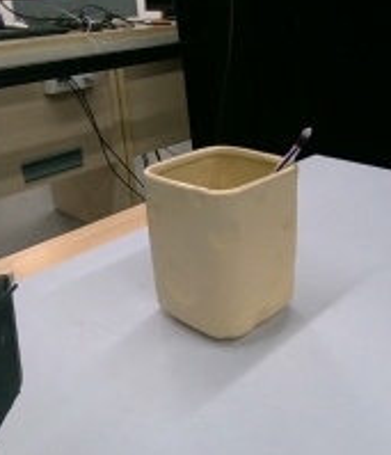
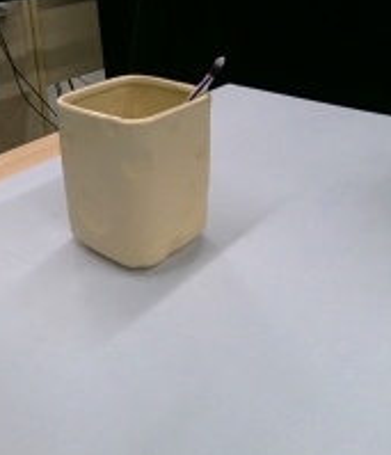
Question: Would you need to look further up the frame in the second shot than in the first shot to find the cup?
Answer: yes

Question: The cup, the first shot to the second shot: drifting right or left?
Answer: left

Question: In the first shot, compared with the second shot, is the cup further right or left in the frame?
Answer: right

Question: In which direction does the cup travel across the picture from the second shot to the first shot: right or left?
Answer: right

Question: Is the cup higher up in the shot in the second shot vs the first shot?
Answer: yes

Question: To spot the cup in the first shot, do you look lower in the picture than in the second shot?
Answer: yes

